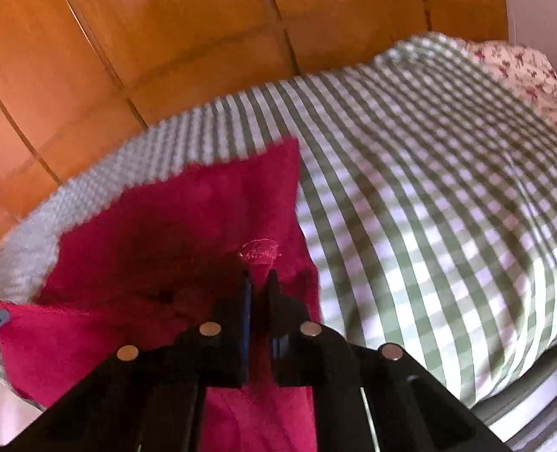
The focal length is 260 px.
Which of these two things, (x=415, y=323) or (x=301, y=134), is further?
(x=301, y=134)

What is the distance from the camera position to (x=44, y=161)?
0.540m

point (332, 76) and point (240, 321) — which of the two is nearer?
point (240, 321)

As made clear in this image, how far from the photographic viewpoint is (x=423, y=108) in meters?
0.336

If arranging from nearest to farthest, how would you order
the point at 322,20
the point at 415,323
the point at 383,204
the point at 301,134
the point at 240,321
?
1. the point at 240,321
2. the point at 415,323
3. the point at 383,204
4. the point at 301,134
5. the point at 322,20

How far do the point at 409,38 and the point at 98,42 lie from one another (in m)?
0.689

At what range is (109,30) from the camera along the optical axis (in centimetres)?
35.5

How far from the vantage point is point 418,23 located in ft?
1.401

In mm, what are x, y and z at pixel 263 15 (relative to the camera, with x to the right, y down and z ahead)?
(-19, -430, 411)

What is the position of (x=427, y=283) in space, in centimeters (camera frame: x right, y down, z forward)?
(11.9, 4.6, 18.1)

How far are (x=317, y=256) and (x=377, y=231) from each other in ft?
0.184

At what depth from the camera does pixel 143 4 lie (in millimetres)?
337

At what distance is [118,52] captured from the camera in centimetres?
40.2

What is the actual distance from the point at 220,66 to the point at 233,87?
0.059 meters

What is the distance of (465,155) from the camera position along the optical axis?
0.254 metres

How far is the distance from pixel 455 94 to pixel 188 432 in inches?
20.25

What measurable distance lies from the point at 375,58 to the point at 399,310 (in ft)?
1.755

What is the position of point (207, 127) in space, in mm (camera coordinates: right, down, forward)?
(-133, -186, 459)

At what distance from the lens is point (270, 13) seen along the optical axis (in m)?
0.411

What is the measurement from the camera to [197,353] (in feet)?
0.226

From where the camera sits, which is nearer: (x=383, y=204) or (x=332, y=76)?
(x=383, y=204)

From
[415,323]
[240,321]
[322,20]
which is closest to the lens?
[240,321]
